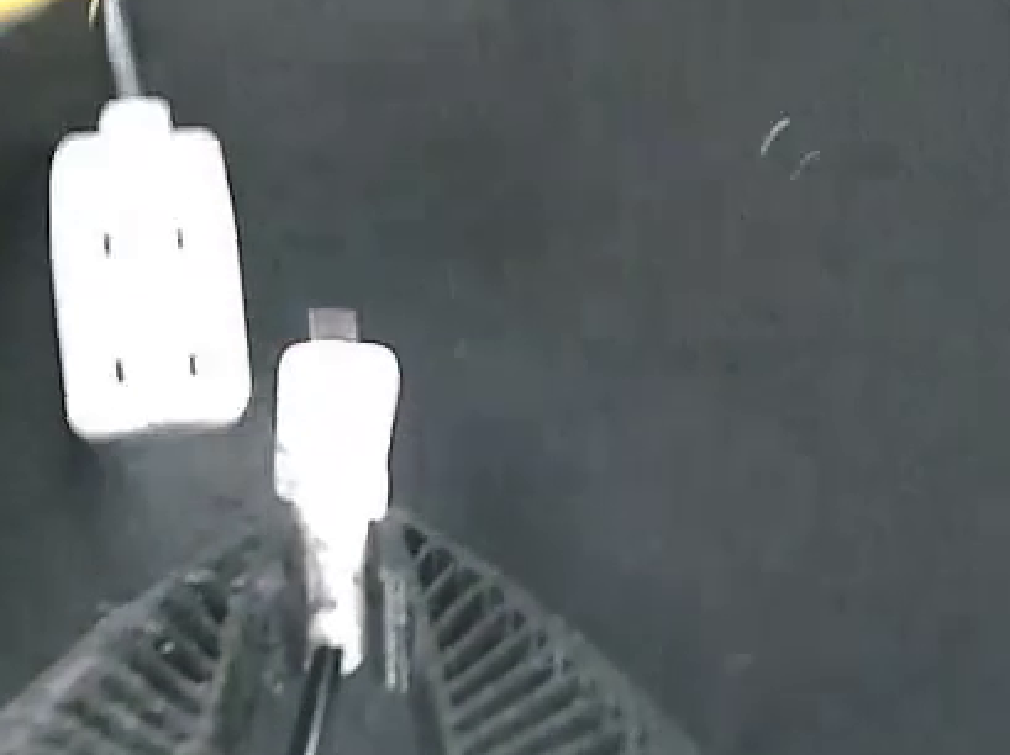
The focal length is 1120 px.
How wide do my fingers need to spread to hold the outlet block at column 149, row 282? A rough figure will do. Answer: about 30 millimeters
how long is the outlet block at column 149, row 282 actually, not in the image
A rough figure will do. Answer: about 60 millimeters
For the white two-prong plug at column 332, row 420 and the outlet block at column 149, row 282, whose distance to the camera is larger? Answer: the outlet block
